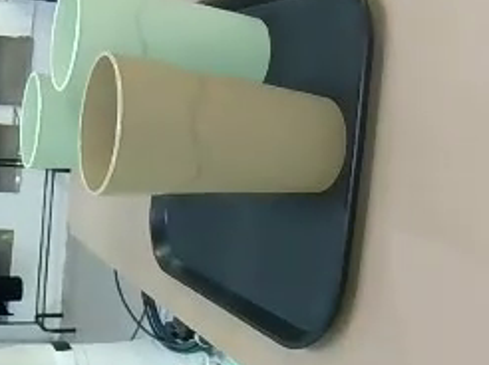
Input: Need the cup @ [167, 129]'s length.
(A) 0.17 m (B) 0.12 m (C) 0.09 m
Output: A
Input: What's the grasp width for the cup @ [167, 129]?
(A) 0.07 m (B) 0.02 m (C) 0.04 m (D) 0.01 m
Output: A
Input: I want to know how far the tray @ [265, 256] is from the cup @ [167, 129].
(A) 0.33 m (B) 0.19 m
Output: B
Input: depth from camera for the cup @ [167, 129]
(A) 2.12 m (B) 1.21 m (C) 0.69 m (D) 0.40 m
Output: D
